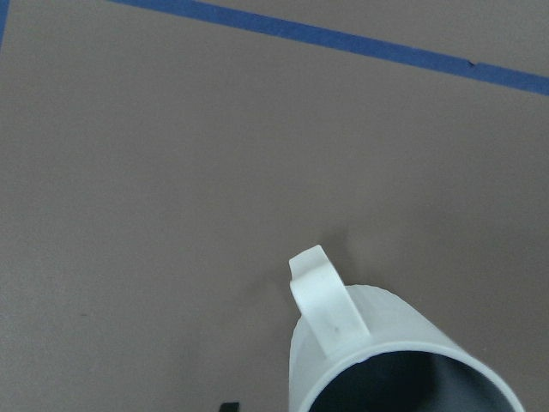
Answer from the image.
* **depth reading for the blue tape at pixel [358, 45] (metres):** 0.222
